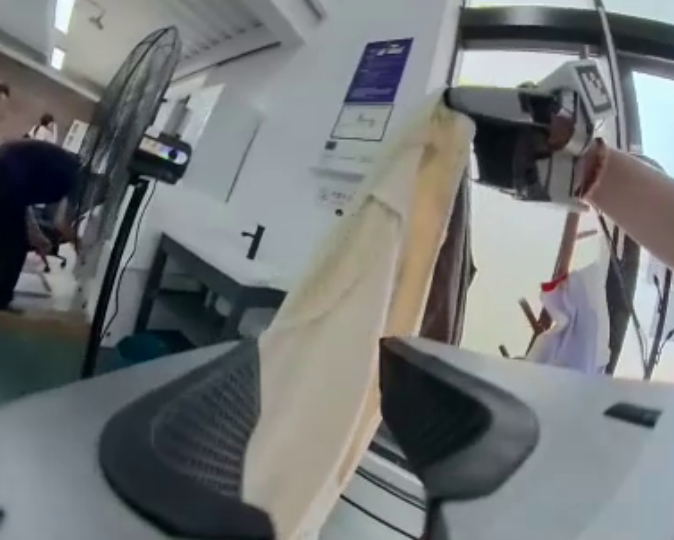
closest to cam between point [508, 34] and point [295, 61]? point [508, 34]
Which object has the greater depth, point [508, 281] or point [229, 154]? point [229, 154]
Tell me the distance from the viewpoint to point [206, 199]. (in metres) Just the number. 1.44
What is the distance between the camera and point [208, 18], in metres? Just the number. 1.66
Point [301, 68] — depth, in metres? Just the number. 1.49
